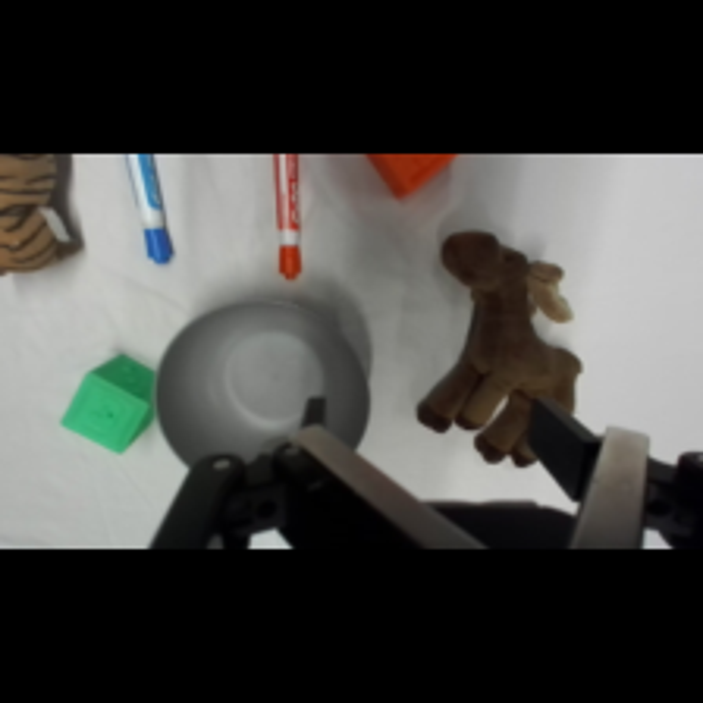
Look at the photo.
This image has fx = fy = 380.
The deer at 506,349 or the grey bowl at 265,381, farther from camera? The grey bowl.
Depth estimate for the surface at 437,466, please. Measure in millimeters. Around 395 millimetres.
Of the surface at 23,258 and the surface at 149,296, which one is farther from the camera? The surface at 149,296.
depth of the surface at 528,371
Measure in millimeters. Around 305 millimetres.
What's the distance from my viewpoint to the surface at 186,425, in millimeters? Around 331 millimetres.
